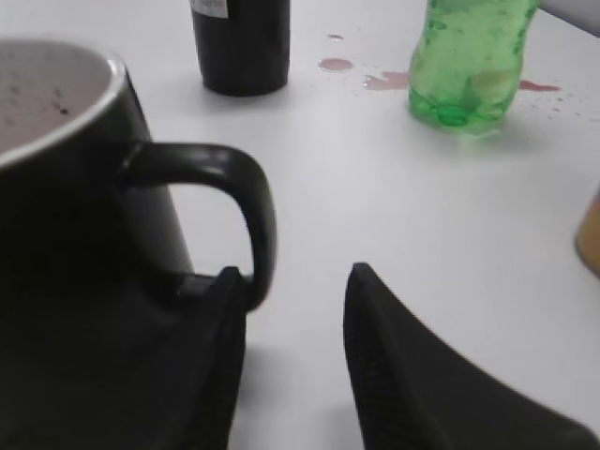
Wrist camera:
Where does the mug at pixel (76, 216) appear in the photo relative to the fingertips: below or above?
above

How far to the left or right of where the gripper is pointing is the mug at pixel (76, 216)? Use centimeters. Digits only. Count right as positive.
-4.4

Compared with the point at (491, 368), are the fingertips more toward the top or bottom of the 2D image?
top

